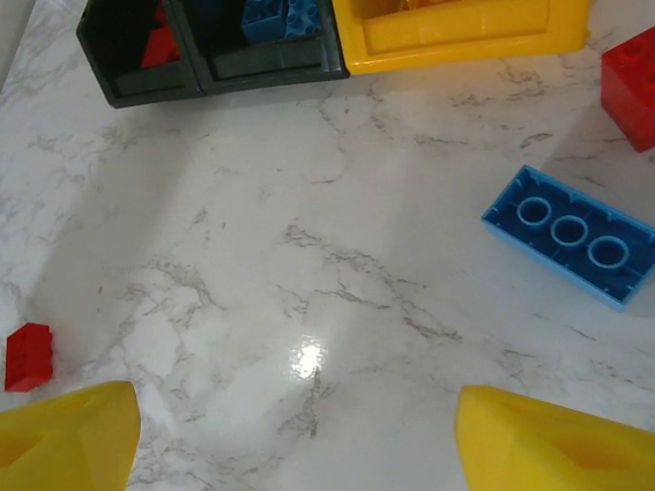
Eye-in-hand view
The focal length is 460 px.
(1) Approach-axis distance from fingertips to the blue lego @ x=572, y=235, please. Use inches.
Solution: 4.0 inches.
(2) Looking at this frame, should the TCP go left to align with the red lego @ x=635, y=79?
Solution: No.
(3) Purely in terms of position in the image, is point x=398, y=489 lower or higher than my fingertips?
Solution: In the image, point x=398, y=489 appears lower than the fingertips.
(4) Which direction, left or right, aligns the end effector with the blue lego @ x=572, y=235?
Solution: Going by the photo, right.
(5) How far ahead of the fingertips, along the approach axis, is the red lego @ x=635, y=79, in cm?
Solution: Something like 11.5 centimeters.
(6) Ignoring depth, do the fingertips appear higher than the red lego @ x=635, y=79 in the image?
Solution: No.
